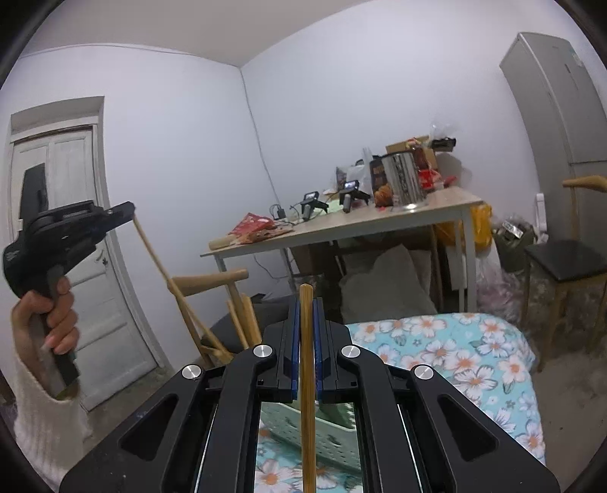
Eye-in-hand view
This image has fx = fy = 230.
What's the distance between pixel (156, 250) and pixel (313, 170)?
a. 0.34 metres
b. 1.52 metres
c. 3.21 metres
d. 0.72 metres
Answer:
b.
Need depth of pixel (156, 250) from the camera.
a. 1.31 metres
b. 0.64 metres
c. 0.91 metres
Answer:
a.
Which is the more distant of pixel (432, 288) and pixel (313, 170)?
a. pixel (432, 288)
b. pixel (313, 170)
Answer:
b.
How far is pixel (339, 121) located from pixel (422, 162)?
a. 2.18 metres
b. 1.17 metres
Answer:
b.
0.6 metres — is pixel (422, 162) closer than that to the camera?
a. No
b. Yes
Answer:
a.
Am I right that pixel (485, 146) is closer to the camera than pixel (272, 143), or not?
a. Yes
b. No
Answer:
a.
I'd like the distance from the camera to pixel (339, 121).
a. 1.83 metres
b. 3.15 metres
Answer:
a.
